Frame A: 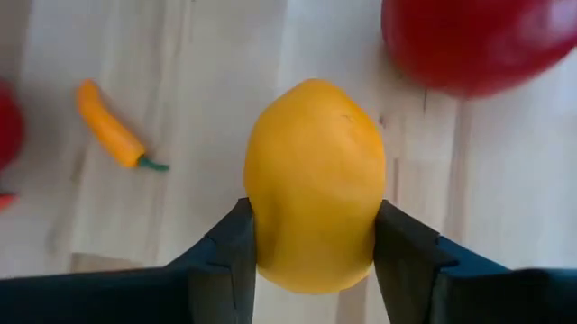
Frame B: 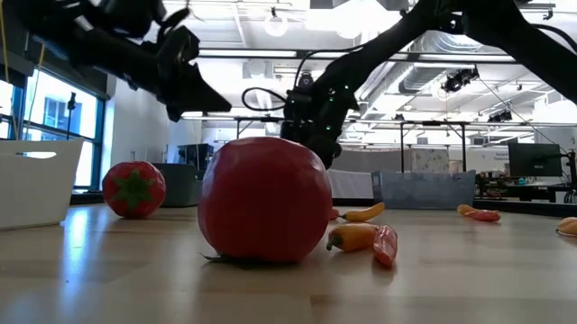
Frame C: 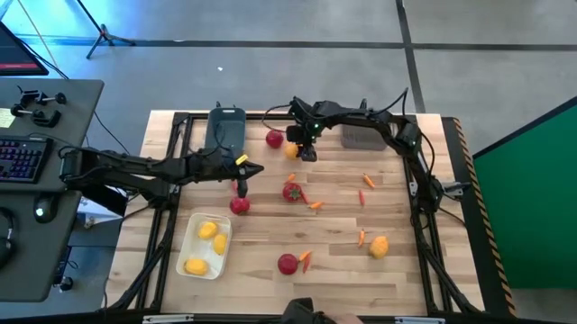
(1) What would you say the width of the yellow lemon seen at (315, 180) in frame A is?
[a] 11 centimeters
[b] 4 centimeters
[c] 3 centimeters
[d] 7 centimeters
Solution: b
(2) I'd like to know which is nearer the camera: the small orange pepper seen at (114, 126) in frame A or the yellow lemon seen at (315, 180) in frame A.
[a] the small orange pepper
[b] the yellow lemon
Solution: b
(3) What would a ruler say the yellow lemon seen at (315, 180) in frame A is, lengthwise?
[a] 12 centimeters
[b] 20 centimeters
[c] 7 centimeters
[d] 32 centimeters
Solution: c
